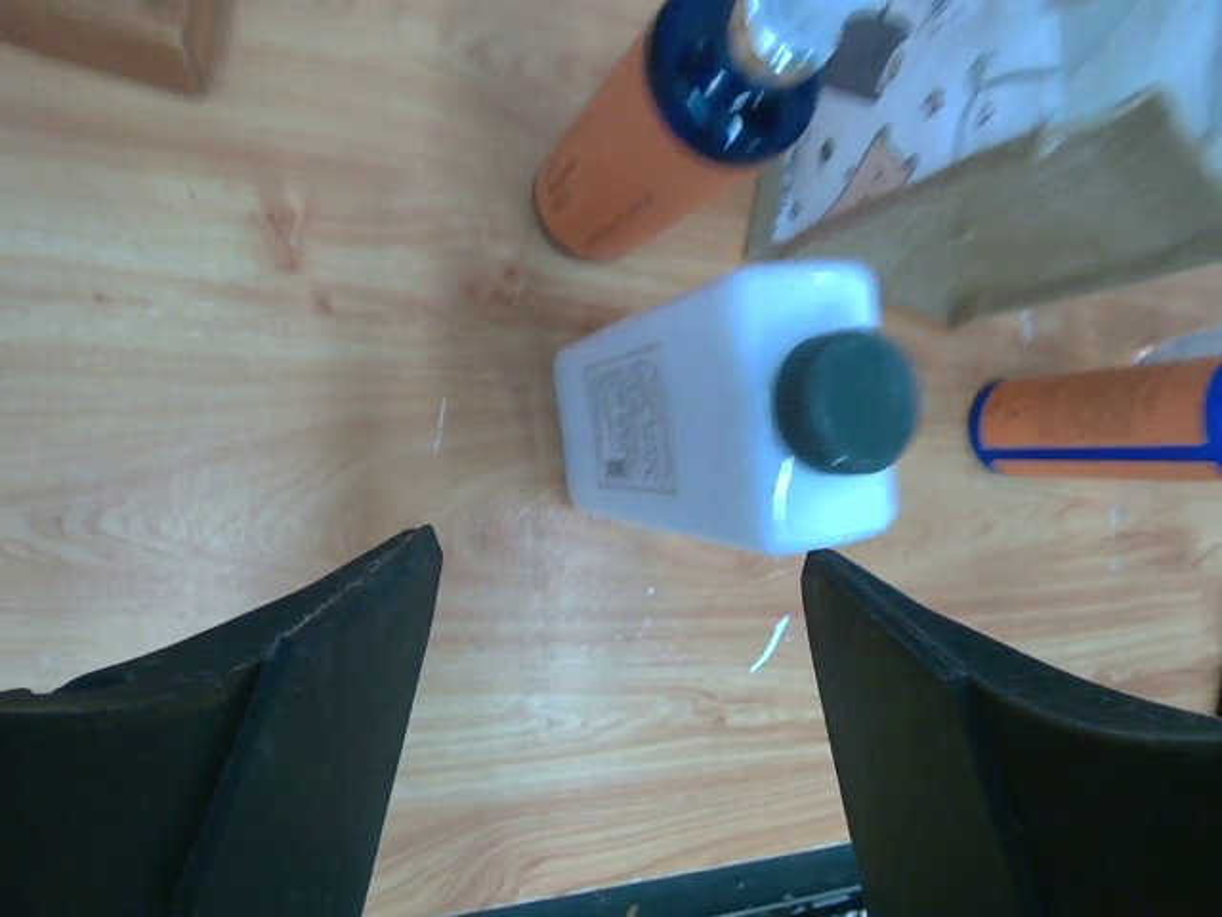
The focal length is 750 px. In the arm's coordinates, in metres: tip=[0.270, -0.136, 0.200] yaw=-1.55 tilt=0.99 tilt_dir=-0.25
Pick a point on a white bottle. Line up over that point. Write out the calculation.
White bottle: at (697, 440)
Spot straight below the gripper: (464, 530)
Error right in the picture ≈ 0.043 m
Error up in the picture ≈ 0.030 m
Picture right, in the arm's axes = (cos(yaw), sin(yaw)) = (cos(-1.55), sin(-1.55)) = (0.021, -1.000)
Picture up, in the arm's axes = (-sin(yaw), cos(yaw)) = (1.000, 0.021)
Move = error right × picture right + error up × picture up = 0.043 × (0.021, -1.000) + 0.030 × (1.000, 0.021) = (0.031, -0.042) m
Target = tip + move = (0.270, -0.136) + (0.031, -0.042) = (0.301, -0.178) m
Length of the move = √(0.031² + (-0.042)²) = 0.052 m
Lined up before the move (within 0.02 m)? 0.052 ≥ 0.02, so no
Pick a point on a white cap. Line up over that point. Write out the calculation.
White cap: at (795, 33)
Spot straight below the gripper: (464, 530)
Error right in the picture ≈ 0.049 m
Error up in the picture ≈ 0.129 m
Picture right, in the arm's axes = (cos(yaw), sin(yaw)) = (cos(-1.55), sin(-1.55)) = (0.021, -1.000)
Picture up, in the arm's axes = (-sin(yaw), cos(yaw)) = (1.000, 0.021)
Move = error right × picture right + error up × picture up = 0.049 × (0.021, -1.000) + 0.129 × (1.000, 0.021) = (0.130, -0.046) m
Target = tip + move = (0.270, -0.136) + (0.130, -0.046) = (0.400, -0.182) m
Length of the move = √(0.130² + (-0.046)²) = 0.138 m
Lined up before the move (within 0.02 m)? 0.138 ≥ 0.02, so no
